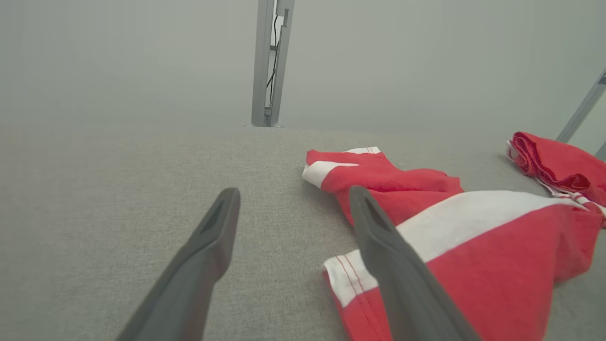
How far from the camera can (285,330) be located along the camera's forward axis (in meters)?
0.158

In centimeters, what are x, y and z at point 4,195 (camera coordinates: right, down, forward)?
(-24.3, 2.0, 20.7)

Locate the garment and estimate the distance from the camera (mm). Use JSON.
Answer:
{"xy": [479, 252], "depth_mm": 173}

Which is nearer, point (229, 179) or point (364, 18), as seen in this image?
point (229, 179)

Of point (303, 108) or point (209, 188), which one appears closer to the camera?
point (209, 188)

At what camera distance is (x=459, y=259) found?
0.172 m

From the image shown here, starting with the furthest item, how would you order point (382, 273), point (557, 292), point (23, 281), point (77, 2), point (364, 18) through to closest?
point (364, 18), point (77, 2), point (557, 292), point (23, 281), point (382, 273)

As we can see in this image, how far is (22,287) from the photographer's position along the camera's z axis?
0.150m

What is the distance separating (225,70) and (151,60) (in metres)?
0.148

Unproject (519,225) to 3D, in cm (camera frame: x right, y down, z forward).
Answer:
(14.7, 3.7, 18.3)

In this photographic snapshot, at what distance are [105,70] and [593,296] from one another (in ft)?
2.595

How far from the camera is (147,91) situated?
0.585 meters

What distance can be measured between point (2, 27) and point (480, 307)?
2.599 feet

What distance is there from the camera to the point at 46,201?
0.209 metres

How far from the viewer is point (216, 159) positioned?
297 mm

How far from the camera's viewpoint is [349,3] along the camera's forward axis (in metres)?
0.597

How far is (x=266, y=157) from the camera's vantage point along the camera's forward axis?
12.48 inches

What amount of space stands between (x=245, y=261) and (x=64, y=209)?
0.151 meters
